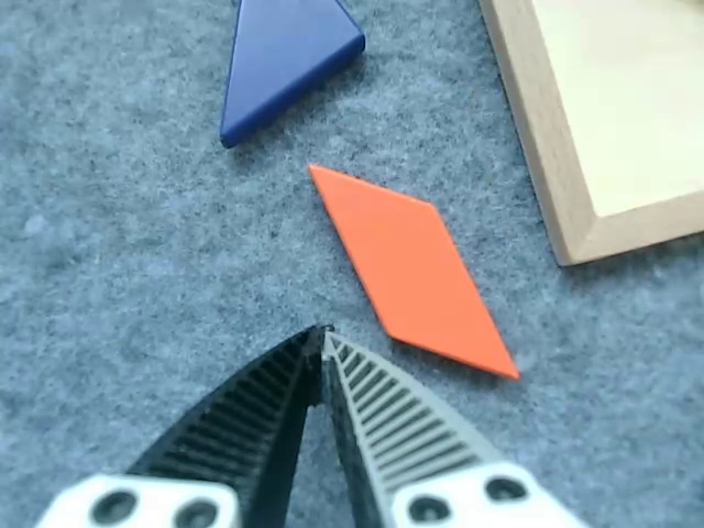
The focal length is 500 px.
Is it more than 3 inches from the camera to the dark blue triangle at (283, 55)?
Yes.

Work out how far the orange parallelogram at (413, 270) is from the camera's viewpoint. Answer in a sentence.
From where the picture was taken, the orange parallelogram at (413, 270) is about 4.8 inches away.

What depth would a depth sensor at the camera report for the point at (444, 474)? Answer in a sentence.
Relative to the camera, the point at (444, 474) sits at a depth of 3.0 inches.

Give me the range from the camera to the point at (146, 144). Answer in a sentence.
The distance from the camera to the point at (146, 144) is 5.3 inches.

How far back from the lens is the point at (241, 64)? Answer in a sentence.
From where the picture was taken, the point at (241, 64) is about 5.0 inches away.

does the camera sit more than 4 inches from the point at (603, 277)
Yes.

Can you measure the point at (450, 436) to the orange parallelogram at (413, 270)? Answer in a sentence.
Taking depth into account, the point at (450, 436) and the orange parallelogram at (413, 270) are 1.8 inches apart.

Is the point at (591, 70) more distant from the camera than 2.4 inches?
Yes.

